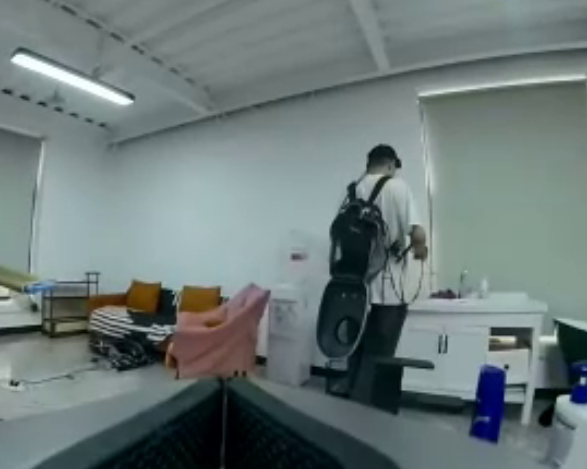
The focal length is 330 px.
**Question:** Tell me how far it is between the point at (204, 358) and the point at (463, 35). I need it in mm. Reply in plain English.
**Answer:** The vector from the point at (204, 358) to the point at (463, 35) has a length of 3300 millimetres.

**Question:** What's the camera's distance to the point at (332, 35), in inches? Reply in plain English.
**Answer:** The depth of the point at (332, 35) is 99.5 inches.

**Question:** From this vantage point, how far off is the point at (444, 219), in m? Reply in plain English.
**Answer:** The range from the camera to the point at (444, 219) is 2.826 metres.

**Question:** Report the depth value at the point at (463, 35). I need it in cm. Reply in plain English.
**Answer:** From where the picture was taken, the point at (463, 35) is about 248.0 centimetres away.

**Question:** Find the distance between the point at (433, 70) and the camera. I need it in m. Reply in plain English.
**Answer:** In this image, the depth of the point at (433, 70) is roughly 2.860 metres.

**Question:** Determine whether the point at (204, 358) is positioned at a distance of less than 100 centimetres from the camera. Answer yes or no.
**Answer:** no

